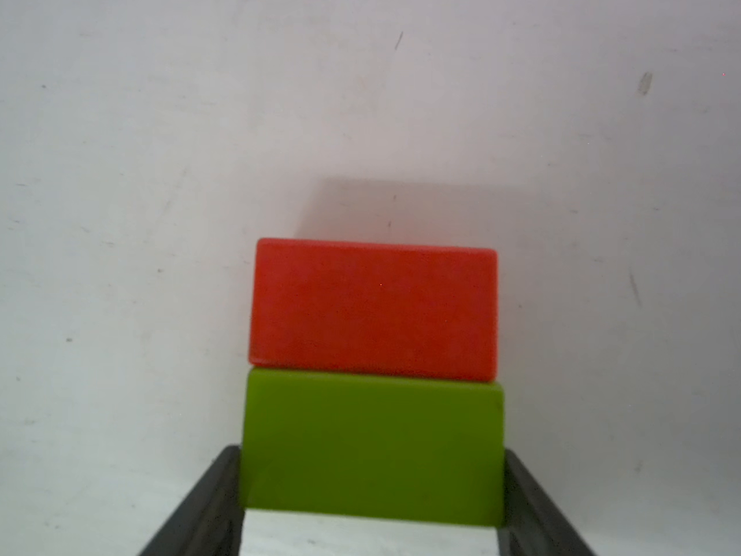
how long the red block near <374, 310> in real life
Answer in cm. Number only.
5.7
